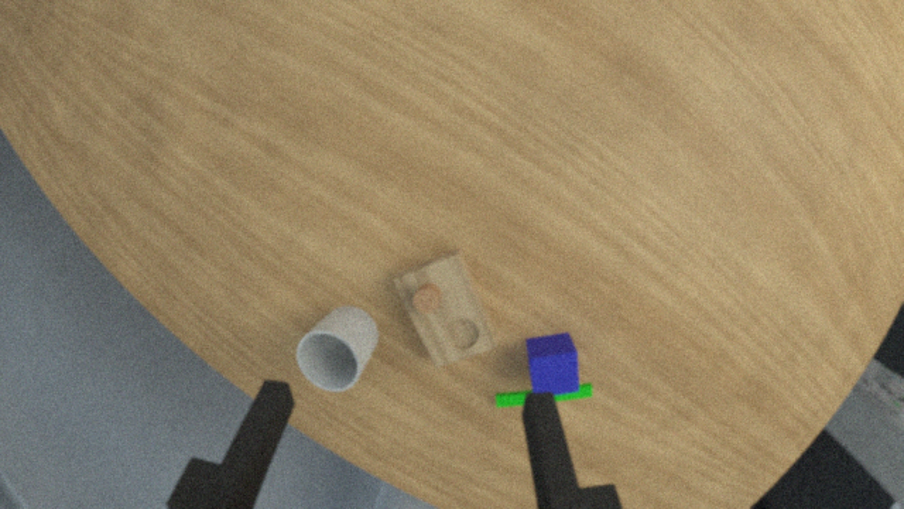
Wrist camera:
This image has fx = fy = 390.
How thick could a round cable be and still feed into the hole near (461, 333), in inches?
0.8
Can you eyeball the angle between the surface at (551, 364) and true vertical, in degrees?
89
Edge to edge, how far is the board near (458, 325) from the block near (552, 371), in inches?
0.7
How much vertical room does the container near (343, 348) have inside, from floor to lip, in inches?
1.4
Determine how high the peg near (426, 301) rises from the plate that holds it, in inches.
0.4
